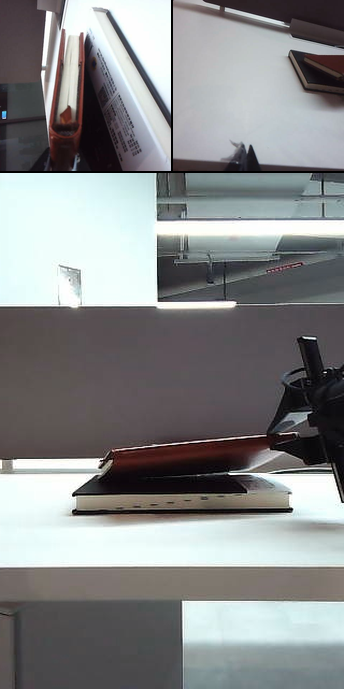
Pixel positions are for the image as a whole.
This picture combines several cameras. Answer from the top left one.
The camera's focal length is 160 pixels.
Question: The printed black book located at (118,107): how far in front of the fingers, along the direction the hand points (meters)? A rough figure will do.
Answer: 0.05m.

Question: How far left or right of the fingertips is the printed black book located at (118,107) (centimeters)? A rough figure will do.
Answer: Right by 4cm.

